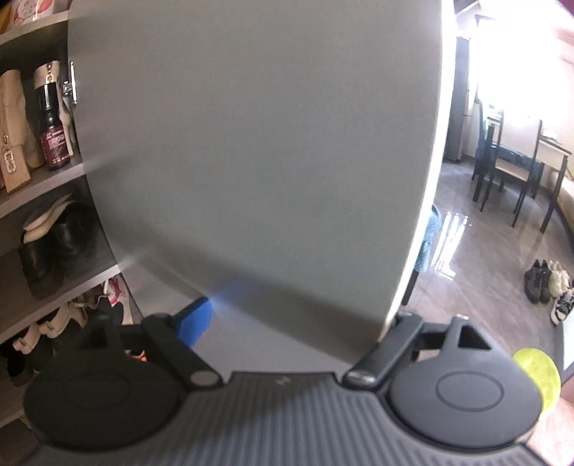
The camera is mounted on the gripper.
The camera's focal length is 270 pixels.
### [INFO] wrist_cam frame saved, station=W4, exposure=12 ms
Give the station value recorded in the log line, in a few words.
W4

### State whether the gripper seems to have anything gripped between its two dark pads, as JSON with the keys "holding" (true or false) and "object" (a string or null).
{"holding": false, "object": null}

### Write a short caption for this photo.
Gripper at an open shoe cabinet

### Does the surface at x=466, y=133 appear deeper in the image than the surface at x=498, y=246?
yep

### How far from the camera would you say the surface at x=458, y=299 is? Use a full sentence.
Measured from the camera, the surface at x=458, y=299 is 0.95 metres away.

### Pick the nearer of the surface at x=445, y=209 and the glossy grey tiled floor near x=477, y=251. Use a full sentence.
Between the surface at x=445, y=209 and the glossy grey tiled floor near x=477, y=251, the lens is nearest to the glossy grey tiled floor near x=477, y=251.

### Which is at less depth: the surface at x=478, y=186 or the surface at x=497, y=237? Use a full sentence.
From the camera's viewpoint, the closer of the surface at x=478, y=186 and the surface at x=497, y=237 is the surface at x=497, y=237.

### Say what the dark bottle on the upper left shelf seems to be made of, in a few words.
Glass, by the look of it

